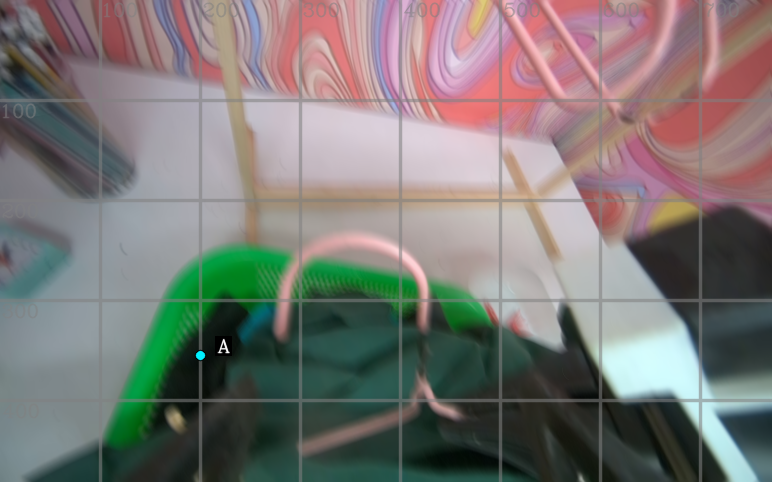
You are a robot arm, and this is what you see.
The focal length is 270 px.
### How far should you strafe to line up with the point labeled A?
Left by 0.187 meters.

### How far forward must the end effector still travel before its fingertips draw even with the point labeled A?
0.128 meters.

